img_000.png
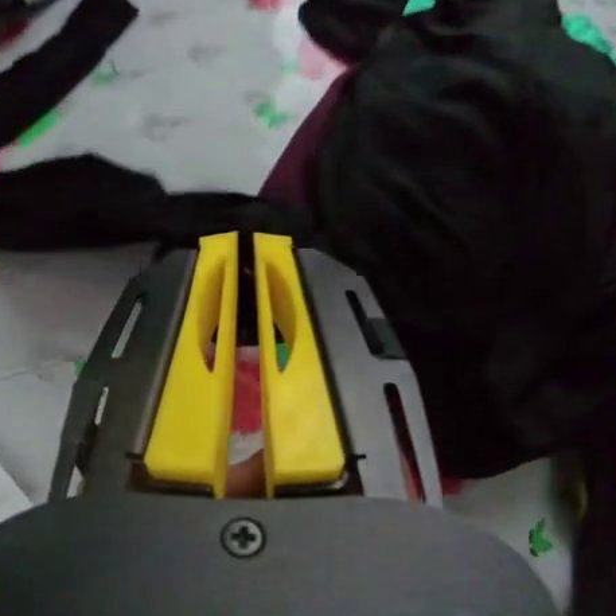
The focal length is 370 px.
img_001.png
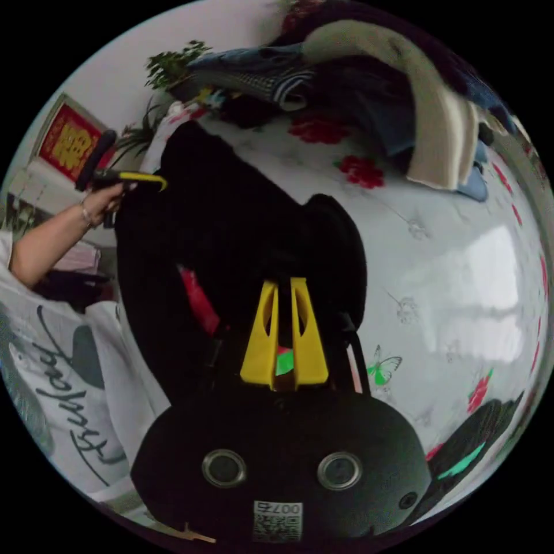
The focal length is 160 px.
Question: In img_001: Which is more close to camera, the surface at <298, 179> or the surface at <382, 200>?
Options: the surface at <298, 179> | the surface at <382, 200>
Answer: the surface at <382, 200>

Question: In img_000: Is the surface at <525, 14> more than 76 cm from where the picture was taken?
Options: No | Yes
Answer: No

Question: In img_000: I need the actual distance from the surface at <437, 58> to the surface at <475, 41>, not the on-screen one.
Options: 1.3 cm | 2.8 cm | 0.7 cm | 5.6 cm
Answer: 5.6 cm

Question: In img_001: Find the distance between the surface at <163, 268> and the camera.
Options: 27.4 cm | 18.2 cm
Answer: 27.4 cm

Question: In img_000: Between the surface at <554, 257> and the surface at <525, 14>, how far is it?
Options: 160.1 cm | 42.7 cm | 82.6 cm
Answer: 42.7 cm

